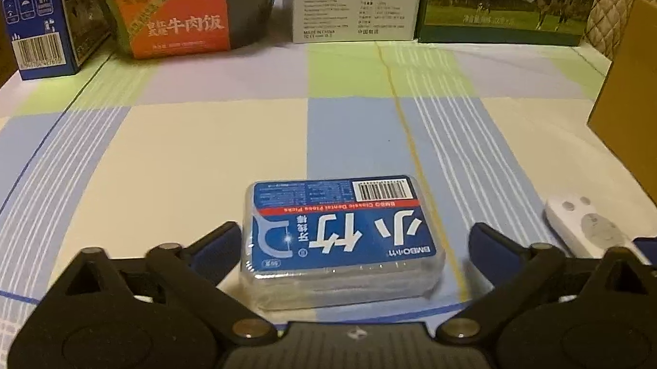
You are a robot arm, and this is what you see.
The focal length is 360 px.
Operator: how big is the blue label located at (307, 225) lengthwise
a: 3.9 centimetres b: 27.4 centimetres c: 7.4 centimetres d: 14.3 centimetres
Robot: c: 7.4 centimetres
